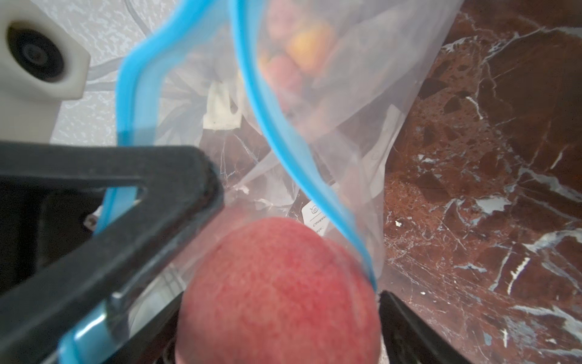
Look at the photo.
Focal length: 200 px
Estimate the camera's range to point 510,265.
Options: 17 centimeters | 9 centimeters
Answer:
17 centimeters
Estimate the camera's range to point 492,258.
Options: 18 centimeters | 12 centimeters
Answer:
18 centimeters
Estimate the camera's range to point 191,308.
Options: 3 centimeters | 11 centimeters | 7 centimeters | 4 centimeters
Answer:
7 centimeters
